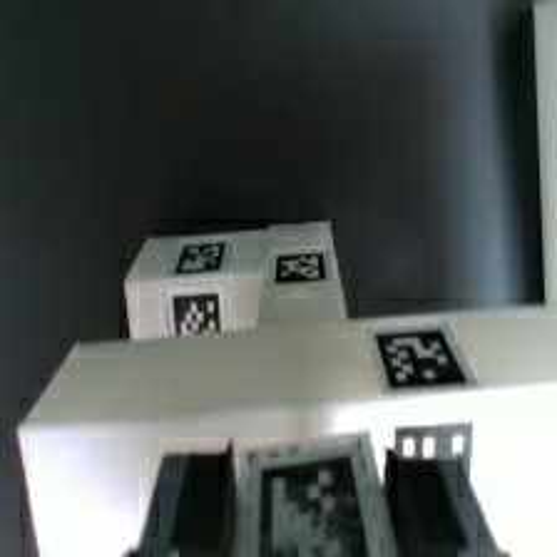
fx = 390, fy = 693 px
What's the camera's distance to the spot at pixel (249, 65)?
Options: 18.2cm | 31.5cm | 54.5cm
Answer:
18.2cm
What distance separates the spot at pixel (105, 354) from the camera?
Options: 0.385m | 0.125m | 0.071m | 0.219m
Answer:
0.125m
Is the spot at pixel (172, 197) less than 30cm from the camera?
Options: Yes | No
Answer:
Yes
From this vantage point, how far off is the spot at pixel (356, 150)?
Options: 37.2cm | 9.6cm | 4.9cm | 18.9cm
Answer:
18.9cm
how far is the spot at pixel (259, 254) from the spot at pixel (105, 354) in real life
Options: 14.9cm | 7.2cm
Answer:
7.2cm
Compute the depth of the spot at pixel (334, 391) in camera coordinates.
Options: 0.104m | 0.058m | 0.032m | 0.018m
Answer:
0.104m
